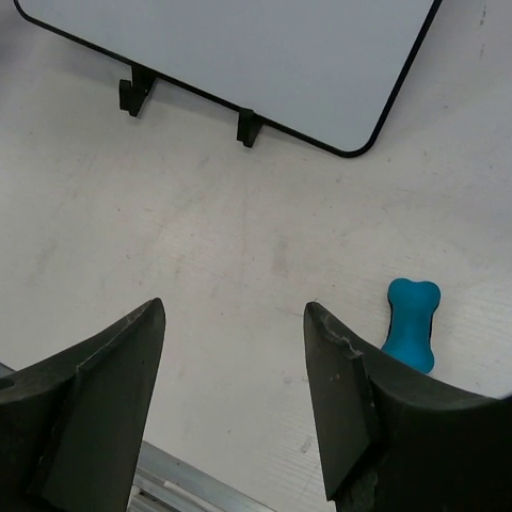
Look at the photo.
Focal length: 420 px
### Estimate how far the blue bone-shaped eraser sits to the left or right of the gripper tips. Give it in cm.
I'd say 13.1 cm right.

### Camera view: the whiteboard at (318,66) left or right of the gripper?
Hmm, right.

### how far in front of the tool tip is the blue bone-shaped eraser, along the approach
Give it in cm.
Approximately 9.9 cm.

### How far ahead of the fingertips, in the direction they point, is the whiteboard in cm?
27.8 cm more.

